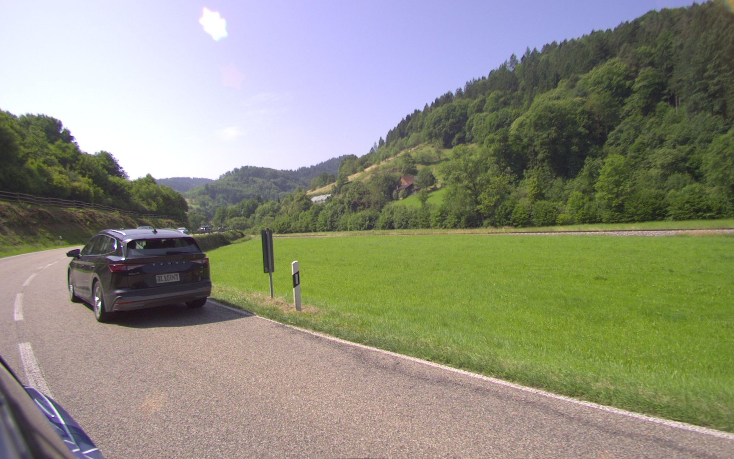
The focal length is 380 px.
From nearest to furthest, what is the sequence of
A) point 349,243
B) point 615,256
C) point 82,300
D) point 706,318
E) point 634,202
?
1. point 82,300
2. point 706,318
3. point 615,256
4. point 349,243
5. point 634,202

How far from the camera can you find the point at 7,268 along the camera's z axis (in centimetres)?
1585

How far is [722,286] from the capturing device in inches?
604

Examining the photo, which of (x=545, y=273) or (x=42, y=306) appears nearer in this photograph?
(x=42, y=306)

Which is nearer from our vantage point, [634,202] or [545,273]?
[545,273]

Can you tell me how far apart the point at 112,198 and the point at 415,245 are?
58017mm

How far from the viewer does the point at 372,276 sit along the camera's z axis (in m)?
26.1

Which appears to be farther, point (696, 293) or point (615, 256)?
point (615, 256)

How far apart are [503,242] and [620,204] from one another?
5028 centimetres

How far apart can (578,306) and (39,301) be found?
15.6 metres

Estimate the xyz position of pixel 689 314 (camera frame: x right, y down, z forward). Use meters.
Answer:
(10.05, 2.57, 11.70)

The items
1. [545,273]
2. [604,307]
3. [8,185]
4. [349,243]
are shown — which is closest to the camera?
[604,307]

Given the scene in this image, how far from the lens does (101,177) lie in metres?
73.6

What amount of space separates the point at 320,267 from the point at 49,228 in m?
27.0

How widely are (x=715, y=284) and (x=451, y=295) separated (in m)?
10.8

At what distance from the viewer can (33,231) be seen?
34.0 metres

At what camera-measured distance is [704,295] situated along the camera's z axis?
571 inches

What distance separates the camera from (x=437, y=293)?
17825 mm

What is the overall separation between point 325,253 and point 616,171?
214 feet

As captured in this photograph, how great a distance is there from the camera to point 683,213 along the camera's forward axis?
68.3 meters

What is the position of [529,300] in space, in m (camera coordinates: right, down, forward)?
(6.48, 2.70, 14.68)

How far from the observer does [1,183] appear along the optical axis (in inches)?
1551

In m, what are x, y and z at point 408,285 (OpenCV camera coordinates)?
(2.68, 3.13, 21.56)
